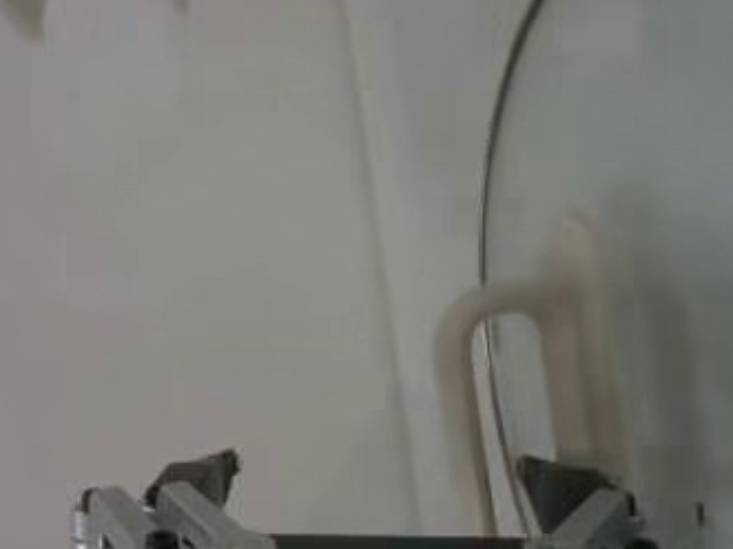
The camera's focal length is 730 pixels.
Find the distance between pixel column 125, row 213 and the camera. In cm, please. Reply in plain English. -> It's about 54.9 cm away.
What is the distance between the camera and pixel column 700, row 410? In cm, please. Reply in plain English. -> Estimated at 20.9 cm.
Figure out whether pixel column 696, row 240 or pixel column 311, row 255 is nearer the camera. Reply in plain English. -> Pixel column 696, row 240 is nearer.
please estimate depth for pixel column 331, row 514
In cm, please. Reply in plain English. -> It's about 56.6 cm away.
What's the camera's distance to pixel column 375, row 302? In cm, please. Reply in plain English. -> Close to 57.2 cm.
